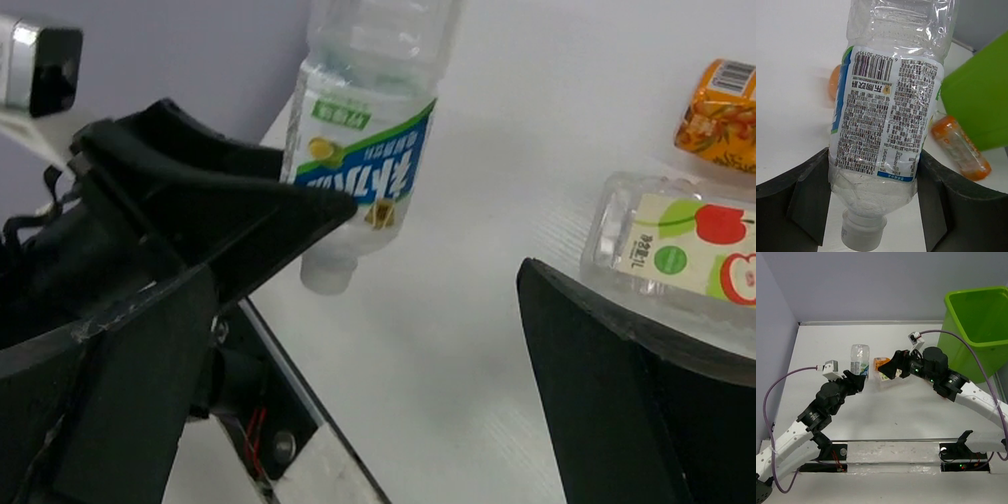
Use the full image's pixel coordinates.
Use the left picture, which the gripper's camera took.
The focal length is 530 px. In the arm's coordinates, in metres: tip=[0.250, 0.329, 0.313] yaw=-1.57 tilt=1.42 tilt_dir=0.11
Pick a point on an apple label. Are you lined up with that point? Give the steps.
Apple label: at (703, 250)
Spot straight below the gripper: (631, 402)
Offset right in the picture ≈ 0.073 m
Offset up in the picture ≈ 0.062 m
Picture right, in the arm's axes = (cos(yaw), sin(yaw)) = (cos(-1.57), sin(-1.57)) = (0.001, -1.000)
Picture up, in the arm's axes = (-sin(yaw), cos(yaw)) = (1.000, 0.001)
Move = offset right * picture right + offset up * picture up = 0.073 * (0.001, -1.000) + 0.062 * (1.000, 0.001) = (0.062, -0.073) m
Target = tip + move = (0.250, 0.329) + (0.062, -0.073) = (0.312, 0.256) m
Distance to move = sqrt(0.062^2 + (-0.073)^2) = 0.096 m
Lined up (within 0.02 m)? 0.096 >= 0.02, so no
